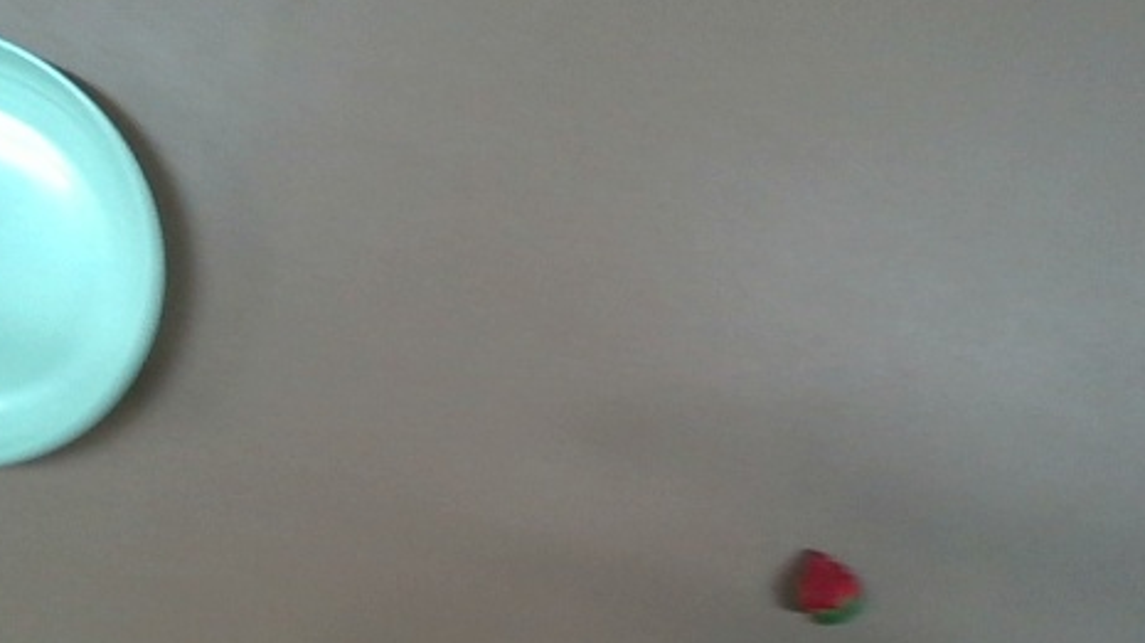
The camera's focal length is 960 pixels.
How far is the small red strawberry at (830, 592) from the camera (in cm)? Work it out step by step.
Physical size ≈ 4.2 cm
Edges: (790, 568), (860, 610)
Apparent size = sqrt((860 - 790)^2 + (610 - 568)^2) = 82 px
Distance from the camera = focal length * physical size / apparent size = 960 * 4.2 / 82 = 49.2 cm
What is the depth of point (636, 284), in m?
0.472
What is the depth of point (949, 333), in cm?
48.6
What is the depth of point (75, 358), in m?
0.456
